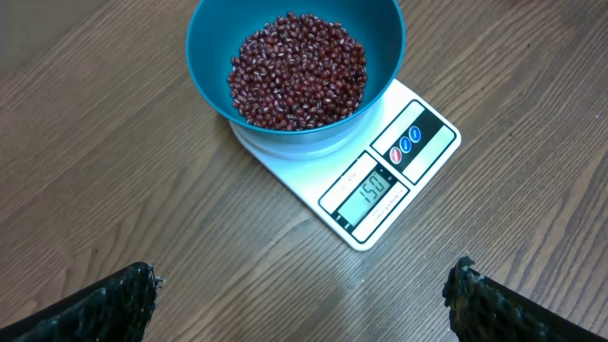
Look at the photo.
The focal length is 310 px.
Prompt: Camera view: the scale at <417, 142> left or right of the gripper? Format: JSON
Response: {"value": "right"}

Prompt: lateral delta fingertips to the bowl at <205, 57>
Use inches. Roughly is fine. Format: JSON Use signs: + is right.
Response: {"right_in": -3}

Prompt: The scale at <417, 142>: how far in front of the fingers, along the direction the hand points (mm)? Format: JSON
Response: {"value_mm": 202}

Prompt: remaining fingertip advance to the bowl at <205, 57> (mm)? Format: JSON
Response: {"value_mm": 203}

